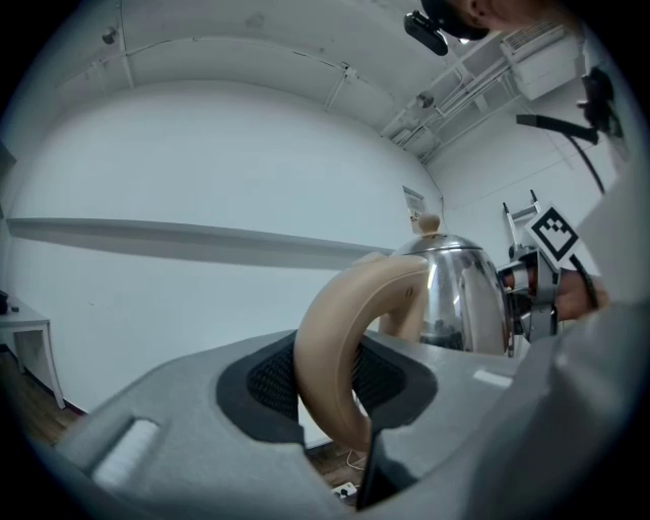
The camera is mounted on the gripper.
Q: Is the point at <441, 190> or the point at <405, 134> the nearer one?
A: The point at <405, 134>.
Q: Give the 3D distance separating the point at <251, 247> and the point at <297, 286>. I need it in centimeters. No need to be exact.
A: 34 cm.
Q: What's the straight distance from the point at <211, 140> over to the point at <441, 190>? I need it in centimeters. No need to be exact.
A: 261 cm.
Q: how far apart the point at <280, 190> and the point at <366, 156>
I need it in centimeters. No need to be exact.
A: 96 cm.
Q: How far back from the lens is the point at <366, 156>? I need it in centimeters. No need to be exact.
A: 125 cm.
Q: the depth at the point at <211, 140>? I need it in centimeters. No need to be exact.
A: 66 cm.
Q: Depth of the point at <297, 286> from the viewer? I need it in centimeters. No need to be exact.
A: 87 cm.
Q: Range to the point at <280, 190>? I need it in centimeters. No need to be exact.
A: 80 cm.
